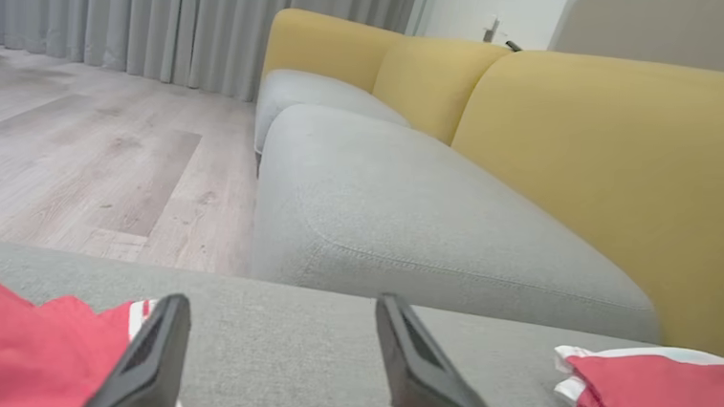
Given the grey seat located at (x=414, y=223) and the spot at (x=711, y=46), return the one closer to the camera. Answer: the grey seat located at (x=414, y=223)
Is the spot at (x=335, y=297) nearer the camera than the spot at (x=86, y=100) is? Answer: yes
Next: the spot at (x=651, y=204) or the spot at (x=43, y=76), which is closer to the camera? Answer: the spot at (x=651, y=204)
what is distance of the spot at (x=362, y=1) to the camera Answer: 3.471 m
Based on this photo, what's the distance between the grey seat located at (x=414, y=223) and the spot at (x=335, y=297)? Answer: 0.312 m
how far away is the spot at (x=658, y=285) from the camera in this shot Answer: 0.800 m
